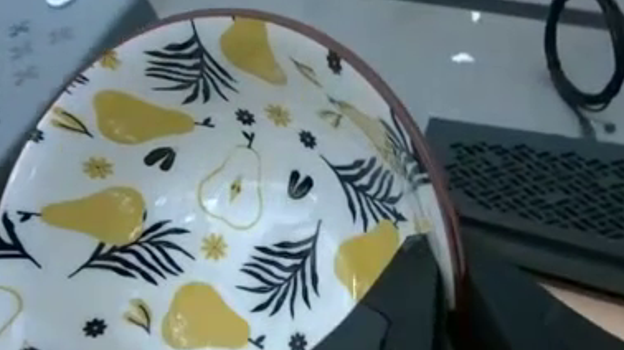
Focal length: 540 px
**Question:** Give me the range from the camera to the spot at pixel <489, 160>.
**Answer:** 0.553 meters

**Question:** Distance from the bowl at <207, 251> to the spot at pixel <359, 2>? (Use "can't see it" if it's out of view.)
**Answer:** 1.508 meters

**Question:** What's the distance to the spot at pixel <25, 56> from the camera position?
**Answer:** 0.161 meters

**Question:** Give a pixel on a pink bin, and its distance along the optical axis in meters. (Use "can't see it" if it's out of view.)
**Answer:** can't see it

